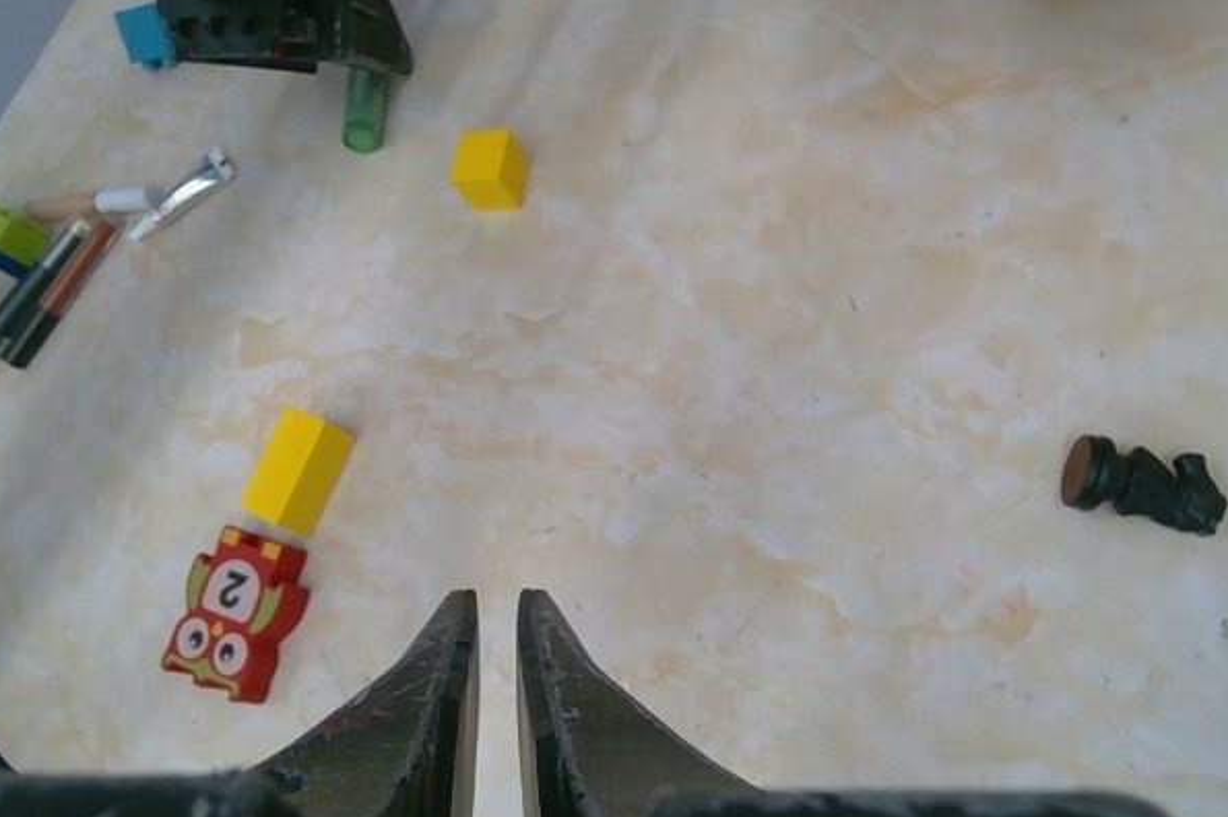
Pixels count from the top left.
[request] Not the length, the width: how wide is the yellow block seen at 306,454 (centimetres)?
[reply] 3.3 centimetres
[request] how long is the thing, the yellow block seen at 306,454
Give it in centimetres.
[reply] 4.9 centimetres
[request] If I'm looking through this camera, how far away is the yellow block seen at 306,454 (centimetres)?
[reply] 38.7 centimetres
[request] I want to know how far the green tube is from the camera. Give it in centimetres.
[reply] 44.8 centimetres
